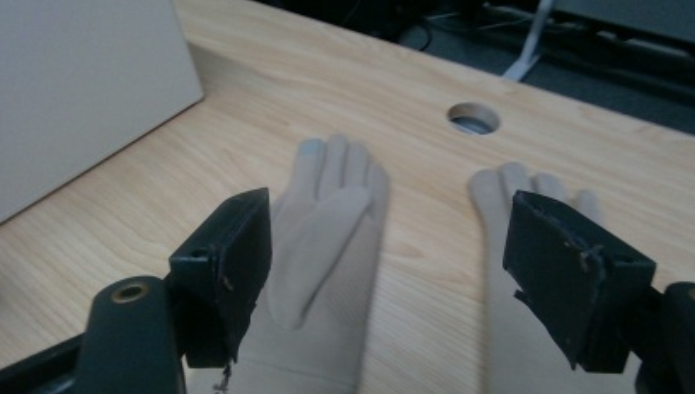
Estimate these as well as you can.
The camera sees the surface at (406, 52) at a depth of 0.435 metres.
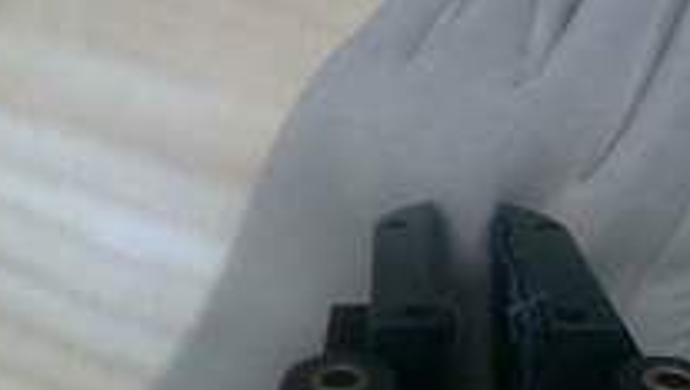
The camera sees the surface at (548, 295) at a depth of 0.078 metres.
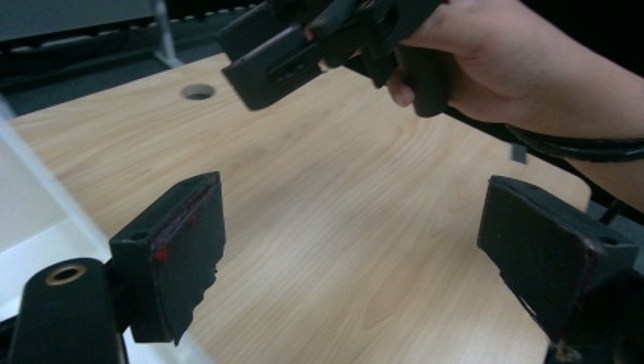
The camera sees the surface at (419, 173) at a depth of 0.418 metres.
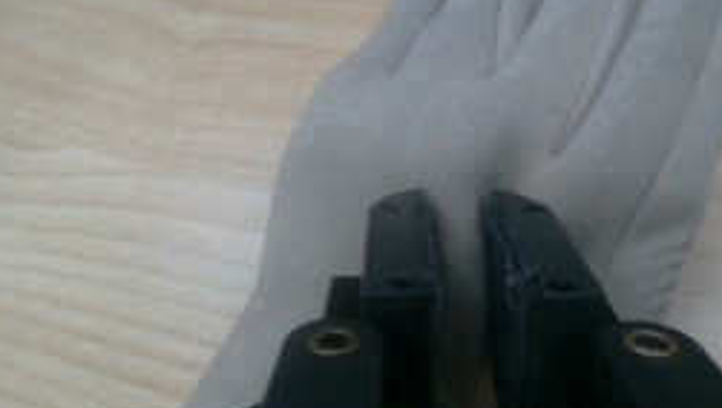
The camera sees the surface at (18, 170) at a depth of 0.185 metres.
